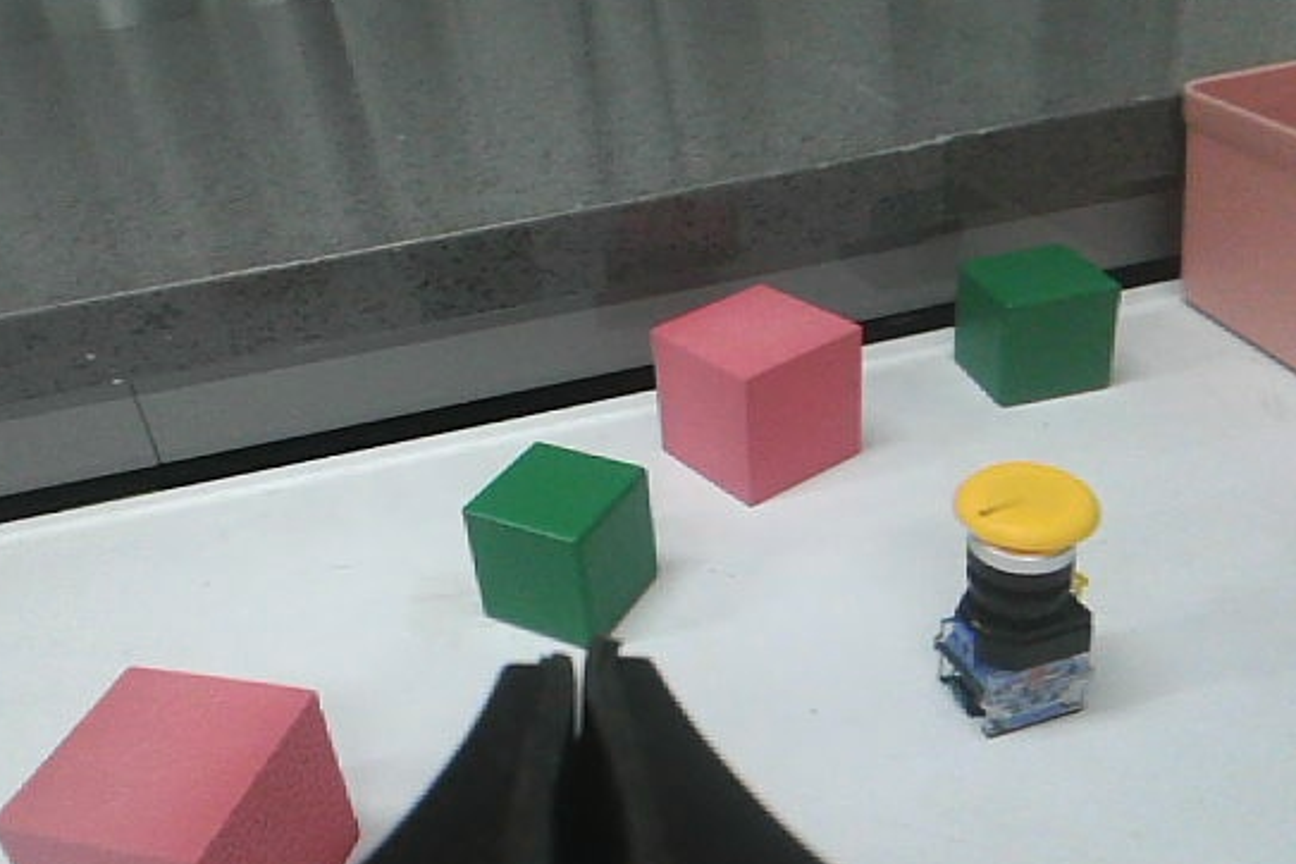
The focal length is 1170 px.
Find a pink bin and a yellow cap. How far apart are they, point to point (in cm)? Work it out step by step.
Pink bin: pixel (1259, 213), depth ~ 49.0 cm
Yellow cap: pixel (1027, 507), depth ~ 32.4 cm
Difference in the image plane ~ 19.7 cm
Depth difference = 49.0 - 32.4 = 16.6 cm
Straight-line distance = sqrt(difference in the image plane**2 + depth difference**2) = sqrt(19.7**2 + 16.6**2) = 25.8 cm
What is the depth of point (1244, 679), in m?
0.359
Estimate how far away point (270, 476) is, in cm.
53.6
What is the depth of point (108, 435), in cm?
52.6
